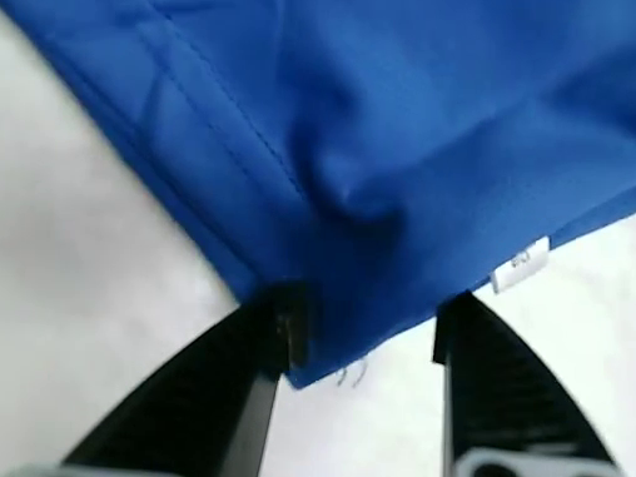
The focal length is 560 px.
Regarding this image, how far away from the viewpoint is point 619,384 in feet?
0.523

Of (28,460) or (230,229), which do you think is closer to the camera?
(230,229)

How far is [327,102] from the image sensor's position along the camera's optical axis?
118 mm

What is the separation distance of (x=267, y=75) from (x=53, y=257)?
0.072m

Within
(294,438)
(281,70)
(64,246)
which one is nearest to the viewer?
(281,70)

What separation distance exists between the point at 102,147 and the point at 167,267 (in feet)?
0.109

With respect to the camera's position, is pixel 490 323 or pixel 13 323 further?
pixel 13 323

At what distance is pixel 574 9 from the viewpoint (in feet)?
0.359

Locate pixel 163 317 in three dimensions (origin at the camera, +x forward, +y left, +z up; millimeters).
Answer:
(151, 41, -21)

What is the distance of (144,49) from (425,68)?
0.058 meters

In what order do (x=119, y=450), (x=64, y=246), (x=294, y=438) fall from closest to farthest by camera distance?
(x=119, y=450) < (x=64, y=246) < (x=294, y=438)

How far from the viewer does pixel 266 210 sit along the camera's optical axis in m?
0.128

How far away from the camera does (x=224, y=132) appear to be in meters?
0.122

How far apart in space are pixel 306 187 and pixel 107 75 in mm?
47

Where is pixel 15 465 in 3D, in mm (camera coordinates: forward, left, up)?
(179, 92, -69)

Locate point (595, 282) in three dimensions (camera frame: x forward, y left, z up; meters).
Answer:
(0.144, -0.071, -0.011)

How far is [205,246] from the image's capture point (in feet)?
0.451

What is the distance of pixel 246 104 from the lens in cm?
12.0

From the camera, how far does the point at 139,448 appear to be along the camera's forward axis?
0.084 meters

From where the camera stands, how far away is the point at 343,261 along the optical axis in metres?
0.130

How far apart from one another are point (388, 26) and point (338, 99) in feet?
0.057

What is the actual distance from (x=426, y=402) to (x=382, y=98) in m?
0.091

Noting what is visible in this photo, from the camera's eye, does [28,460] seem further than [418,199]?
Yes
